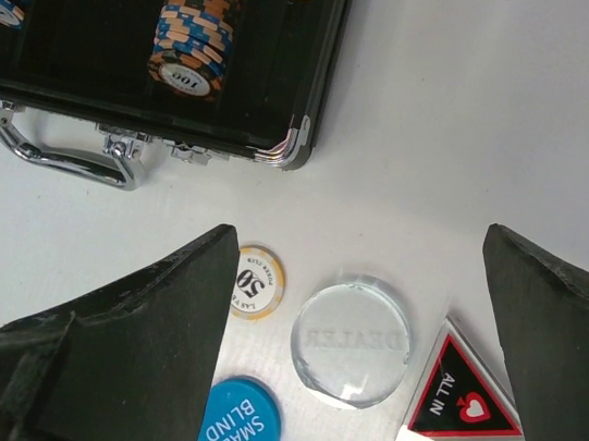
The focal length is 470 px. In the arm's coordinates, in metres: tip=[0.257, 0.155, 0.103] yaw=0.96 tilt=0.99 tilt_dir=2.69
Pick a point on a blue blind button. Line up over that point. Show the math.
Blue blind button: at (237, 414)
Spot straight below the gripper: (407, 227)
Gap right in the picture ≈ -0.092 m
Gap up in the picture ≈ -0.102 m
Picture right, in the arm's axes = (cos(yaw), sin(yaw)) = (cos(0.96), sin(0.96)) = (0.574, 0.819)
Picture up, in the arm's axes = (-sin(yaw), cos(yaw)) = (-0.819, 0.574)
Move = gap right × picture right + gap up × picture up = -0.092 × (0.574, 0.819) + (-0.102) × (-0.819, 0.574) = (0.031, -0.134) m
Goal = tip + move = (0.257, 0.155) + (0.031, -0.134) = (0.288, 0.021) m
Distance to move = √(0.031² + (-0.134)²) = 0.138 m
Lined up already (within 0.02 m)? 0.138 ≥ 0.02, so no
